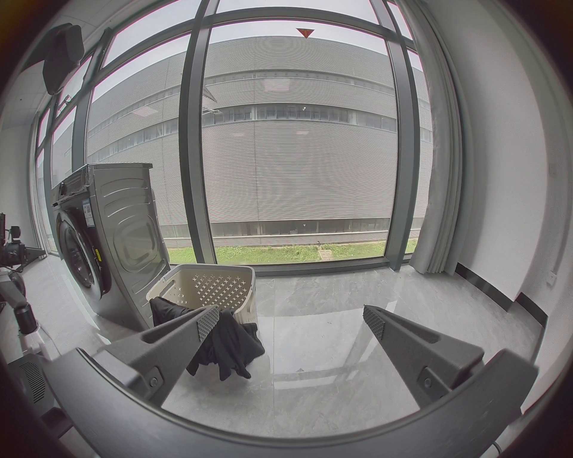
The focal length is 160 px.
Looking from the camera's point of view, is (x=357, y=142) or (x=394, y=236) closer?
(x=357, y=142)

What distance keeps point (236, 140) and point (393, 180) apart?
1.152 meters

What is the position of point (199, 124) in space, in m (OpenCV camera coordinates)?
(-0.558, -0.675, 0.798)

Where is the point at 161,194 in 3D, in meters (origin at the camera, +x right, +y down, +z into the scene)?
(-0.925, -0.258, 0.935)

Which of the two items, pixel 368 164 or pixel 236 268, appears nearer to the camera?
pixel 236 268

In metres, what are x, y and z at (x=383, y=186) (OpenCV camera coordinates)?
(0.722, -0.323, 1.024)

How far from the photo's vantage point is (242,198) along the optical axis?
0.997 m

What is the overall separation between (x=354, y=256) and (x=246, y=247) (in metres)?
0.864

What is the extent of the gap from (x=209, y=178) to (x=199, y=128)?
33.8 centimetres

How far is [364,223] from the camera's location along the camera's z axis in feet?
3.642

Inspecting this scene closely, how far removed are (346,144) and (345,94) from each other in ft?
1.179

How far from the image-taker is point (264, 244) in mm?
1115

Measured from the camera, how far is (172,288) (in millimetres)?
535

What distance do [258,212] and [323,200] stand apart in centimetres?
44.8

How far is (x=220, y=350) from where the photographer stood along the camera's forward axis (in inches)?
14.30

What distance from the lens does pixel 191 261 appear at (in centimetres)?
112.1

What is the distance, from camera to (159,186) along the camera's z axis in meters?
0.915

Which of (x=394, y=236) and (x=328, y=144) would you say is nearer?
(x=328, y=144)

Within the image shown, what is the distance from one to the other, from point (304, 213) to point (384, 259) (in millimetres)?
803

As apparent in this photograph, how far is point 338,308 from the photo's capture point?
79.3 cm

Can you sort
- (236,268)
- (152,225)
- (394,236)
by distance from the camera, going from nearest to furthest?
(236,268) < (152,225) < (394,236)

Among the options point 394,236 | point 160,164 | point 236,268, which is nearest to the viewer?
point 236,268

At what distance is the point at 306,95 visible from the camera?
2.606ft
